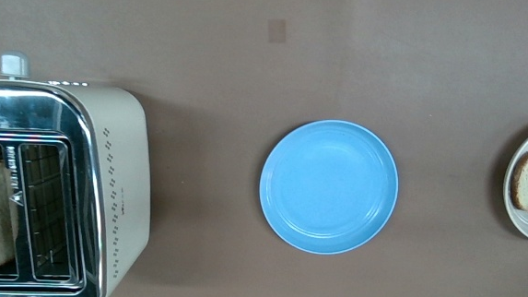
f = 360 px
Quick check: the blue plate wider than 40 centimeters? Yes or no? No
Is the blue plate farther from the camera than the toaster, or is it the other way around? The blue plate
